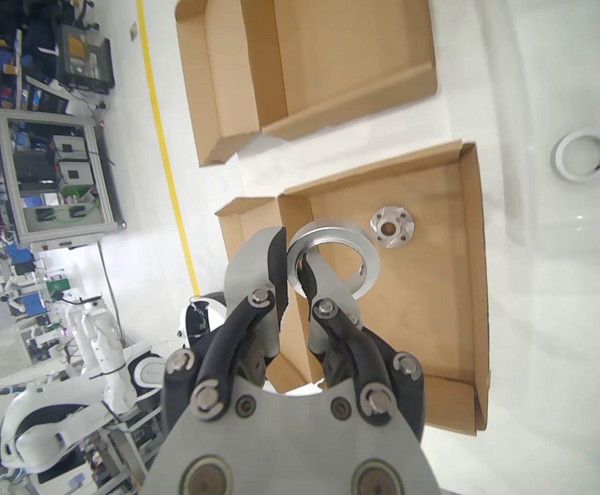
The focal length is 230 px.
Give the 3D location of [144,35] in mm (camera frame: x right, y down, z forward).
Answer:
(-1172, -1702, 1615)

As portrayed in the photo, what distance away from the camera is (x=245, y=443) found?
0.168ft

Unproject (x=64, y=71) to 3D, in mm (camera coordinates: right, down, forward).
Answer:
(-2021, -1588, 1751)

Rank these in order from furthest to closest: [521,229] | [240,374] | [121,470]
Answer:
1. [121,470]
2. [521,229]
3. [240,374]

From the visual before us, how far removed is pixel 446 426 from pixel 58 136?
3400 millimetres

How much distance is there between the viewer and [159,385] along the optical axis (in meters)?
1.076

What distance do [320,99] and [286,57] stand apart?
0.299 feet

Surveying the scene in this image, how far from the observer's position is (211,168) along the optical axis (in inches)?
57.37

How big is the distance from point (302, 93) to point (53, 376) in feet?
21.497

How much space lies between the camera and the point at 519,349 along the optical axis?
24.6 centimetres

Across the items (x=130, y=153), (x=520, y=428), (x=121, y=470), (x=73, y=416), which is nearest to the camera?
(x=520, y=428)

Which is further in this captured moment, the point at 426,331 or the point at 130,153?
the point at 130,153

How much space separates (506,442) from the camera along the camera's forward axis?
0.879 ft

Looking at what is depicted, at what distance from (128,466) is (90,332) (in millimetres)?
3093

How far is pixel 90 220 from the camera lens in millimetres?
2274

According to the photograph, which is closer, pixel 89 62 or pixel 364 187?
pixel 364 187

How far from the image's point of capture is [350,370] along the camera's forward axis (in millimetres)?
69

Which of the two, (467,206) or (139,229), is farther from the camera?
(139,229)

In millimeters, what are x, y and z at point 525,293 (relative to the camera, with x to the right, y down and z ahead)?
(262, 47, 234)

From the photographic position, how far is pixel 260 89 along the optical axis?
1.020 feet

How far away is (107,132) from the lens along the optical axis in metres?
2.285

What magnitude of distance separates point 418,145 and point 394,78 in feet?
0.293

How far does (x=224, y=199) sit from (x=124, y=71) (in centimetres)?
173.0
